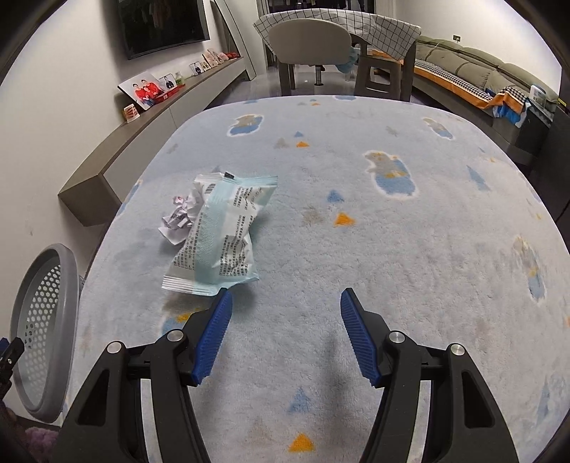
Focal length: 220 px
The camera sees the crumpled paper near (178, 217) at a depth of 171 millimetres.
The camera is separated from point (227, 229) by 144 millimetres.
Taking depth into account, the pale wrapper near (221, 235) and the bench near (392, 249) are 130 millimetres apart.
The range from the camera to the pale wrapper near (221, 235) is 142 millimetres.
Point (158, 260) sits 175 millimetres from the camera.
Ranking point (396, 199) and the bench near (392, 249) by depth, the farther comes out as point (396, 199).
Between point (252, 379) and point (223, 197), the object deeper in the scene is point (223, 197).
